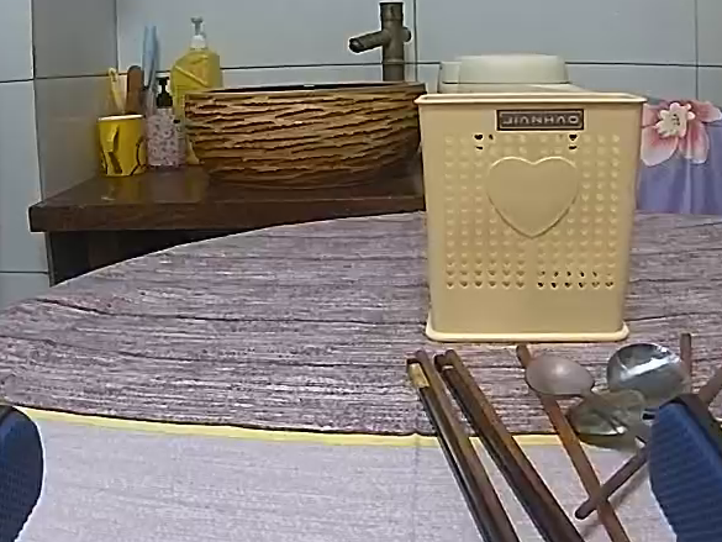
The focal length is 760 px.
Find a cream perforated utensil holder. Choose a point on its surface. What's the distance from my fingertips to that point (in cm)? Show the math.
Where the fingertips would meet: pixel (344, 386), depth ≈ 13.1 cm
Cream perforated utensil holder: pixel (531, 175), depth ≈ 44.9 cm
Ahead = object depth − fingertip depth = 44.9 − 13.1 = 31.8 cm
Right of the fingertips ≈ 11.2 cm
Down from the fingertips ≈ -4.2 cm
Distance = √(ahead² + right² + down²) = √(31.8² + 11.2² + (-4.2)²) = 34.0 cm
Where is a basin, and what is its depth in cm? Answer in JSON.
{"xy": [284, 136], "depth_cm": 104.8}
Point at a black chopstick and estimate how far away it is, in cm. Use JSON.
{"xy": [469, 477], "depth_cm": 30.9}
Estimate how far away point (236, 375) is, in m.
0.434
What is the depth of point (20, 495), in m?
0.096
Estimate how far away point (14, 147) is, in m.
1.081
